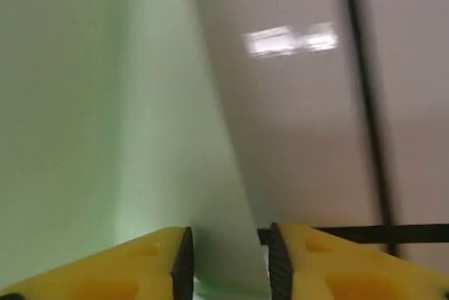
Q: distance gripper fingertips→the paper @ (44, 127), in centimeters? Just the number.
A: 5.4
